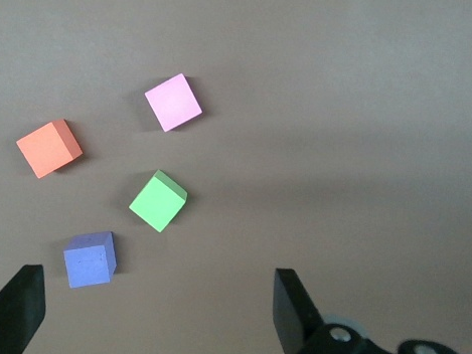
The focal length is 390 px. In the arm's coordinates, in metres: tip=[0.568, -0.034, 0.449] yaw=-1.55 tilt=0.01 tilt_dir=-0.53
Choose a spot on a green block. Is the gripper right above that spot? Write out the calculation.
Green block: at (162, 197)
Going straight down, the gripper lands at: (176, 157)
Gap right in the picture ≈ -0.021 m
Gap up in the picture ≈ -0.052 m
Picture right, in the arm's axes = (cos(yaw), sin(yaw)) = (cos(-1.55), sin(-1.55)) = (0.021, -1.000)
Picture up, in the arm's axes = (-sin(yaw), cos(yaw)) = (1.000, 0.021)
Move = gap right × picture right + gap up × picture up = -0.021 × (0.021, -1.000) + (-0.052) × (1.000, 0.021) = (-0.052, 0.020) m
New position = tip + move = (0.568, -0.034) + (-0.052, 0.020) = (0.516, -0.014) m
Distance to move = √((-0.052)² + 0.020²) = 0.056 m
Lined up (within 0.02 m)? 0.056 ≥ 0.02, so no
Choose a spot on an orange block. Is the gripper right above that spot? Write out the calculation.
Orange block: at (50, 147)
Going straight down, the gripper lands at: (176, 157)
Gap right in the picture ≈ -0.180 m
Gap up in the picture ≈ 0.026 m
Picture right, in the arm's axes = (cos(yaw), sin(yaw)) = (cos(-1.55), sin(-1.55)) = (0.021, -1.000)
Picture up, in the arm's axes = (-sin(yaw), cos(yaw)) = (1.000, 0.021)
Move = gap right × picture right + gap up × picture up = -0.180 × (0.021, -1.000) + 0.026 × (1.000, 0.021) = (0.022, 0.181) m
New position = tip + move = (0.568, -0.034) + (0.022, 0.181) = (0.590, 0.147) m
Distance to move = √(0.022² + 0.181²) = 0.182 m
Lined up (within 0.02 m)? 0.182 ≥ 0.02, so no
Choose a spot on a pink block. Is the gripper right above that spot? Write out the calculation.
Pink block: at (173, 102)
Going straight down, the gripper lands at: (176, 157)
Gap right in the picture ≈ -0.002 m
Gap up in the picture ≈ 0.086 m
Picture right, in the arm's axes = (cos(yaw), sin(yaw)) = (cos(-1.55), sin(-1.55)) = (0.021, -1.000)
Picture up, in the arm's axes = (-sin(yaw), cos(yaw)) = (1.000, 0.021)
Move = gap right × picture right + gap up × picture up = -0.002 × (0.021, -1.000) + 0.086 × (1.000, 0.021) = (0.086, 0.004) m
New position = tip + move = (0.568, -0.034) + (0.086, 0.004) = (0.654, -0.030) m
Distance to move = √(0.086² + 0.004²) = 0.086 m
Lined up (within 0.02 m)? 0.086 ≥ 0.02, so no
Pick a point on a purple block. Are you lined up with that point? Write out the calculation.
Purple block: at (91, 259)
Going straight down, the gripper lands at: (176, 157)
Gap right in the picture ≈ -0.130 m
Gap up in the picture ≈ -0.144 m
Picture right, in the arm's axes = (cos(yaw), sin(yaw)) = (cos(-1.55), sin(-1.55)) = (0.021, -1.000)
Picture up, in the arm's axes = (-sin(yaw), cos(yaw)) = (1.000, 0.021)
Move = gap right × picture right + gap up × picture up = -0.130 × (0.021, -1.000) + (-0.144) × (1.000, 0.021) = (-0.147, 0.127) m
New position = tip + move = (0.568, -0.034) + (-0.147, 0.127) = (0.421, 0.093) m
Distance to move = √((-0.147)² + 0.127²) = 0.194 m
Lined up (within 0.02 m)? 0.194 ≥ 0.02, so no
